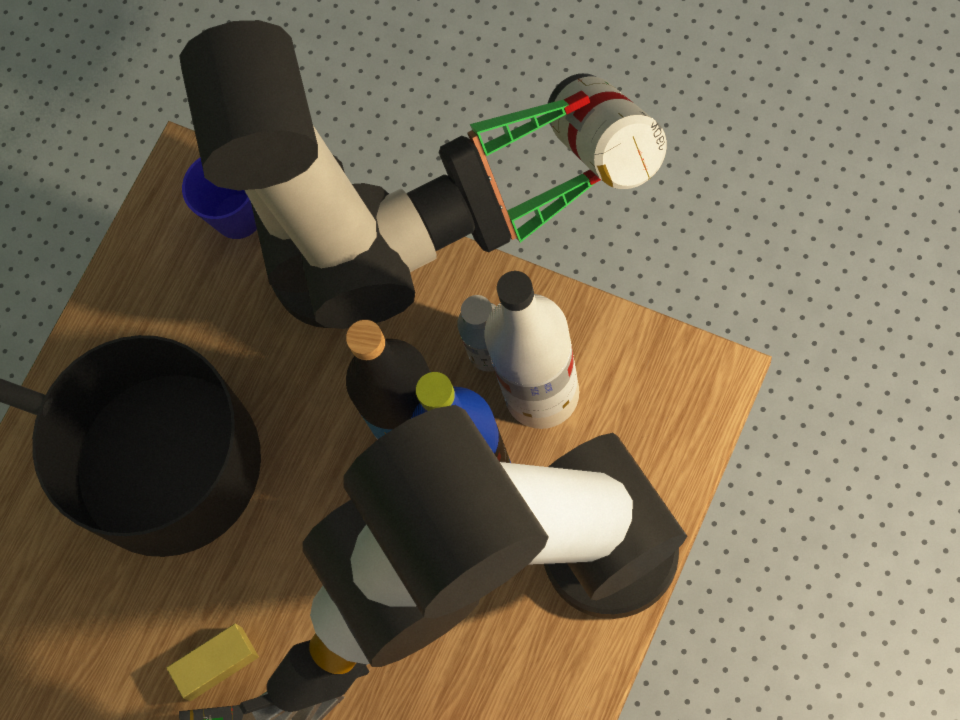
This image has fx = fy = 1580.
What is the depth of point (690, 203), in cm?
232.4
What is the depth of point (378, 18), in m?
2.48
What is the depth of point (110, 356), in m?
1.57
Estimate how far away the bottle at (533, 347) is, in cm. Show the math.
Real span ≈ 7.3 cm
Edge pixels: (492, 362), (569, 336)
Span in pixels = √((569 − 492)² + (362 − 336)²) = 81 px
Distance = focal length × real span / span in pixels = 1580 × 7.3 / 81 = 142.4 cm
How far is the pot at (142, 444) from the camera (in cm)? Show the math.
Real span ≈ 22.2 cm
Edge pixels: (96, 347), (193, 550)
Span in pixels = √((193 − 96)² + (550 − 347)²) = 225 px
Distance = focal length × real span / span in pixels = 1580 × 22.2 / 225 = 155.9 cm
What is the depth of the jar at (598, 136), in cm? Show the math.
Real span ≈ 7.1 cm
Edge pixels: (579, 157), (631, 101)
Span in pixels = √((631 − 579)² + (157 − 101)²) = 76 px
Distance = focal length × real span / span in pixels = 1580 × 7.1 / 76 = 147.6 cm
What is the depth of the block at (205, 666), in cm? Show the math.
Real span ≈ 8.2 cm
Edge pixels: (176, 685), (248, 639)
Span in pixels = √((248 − 176)² + (685 − 639)²) = 85 px
Distance = focal length × real span / span in pixels = 1580 × 8.2 / 85 = 152.4 cm
